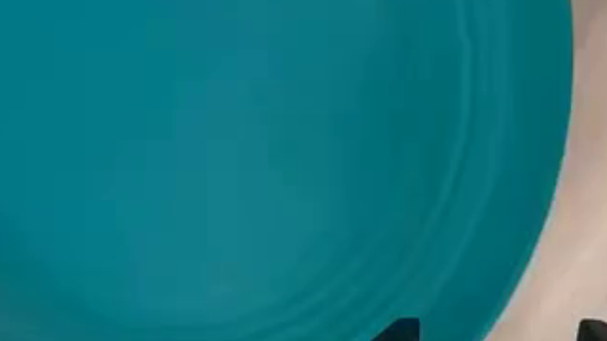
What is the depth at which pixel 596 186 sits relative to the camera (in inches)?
9.38

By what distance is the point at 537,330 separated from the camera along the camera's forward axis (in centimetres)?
26.0

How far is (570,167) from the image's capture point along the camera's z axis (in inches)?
9.46

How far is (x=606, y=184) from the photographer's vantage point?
0.237 metres

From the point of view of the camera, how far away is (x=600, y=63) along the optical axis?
0.229 m

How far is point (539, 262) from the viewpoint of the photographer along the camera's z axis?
0.829 feet

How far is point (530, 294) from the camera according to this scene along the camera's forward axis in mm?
257

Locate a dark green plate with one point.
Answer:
(173, 144)

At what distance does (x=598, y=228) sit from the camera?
0.792 ft
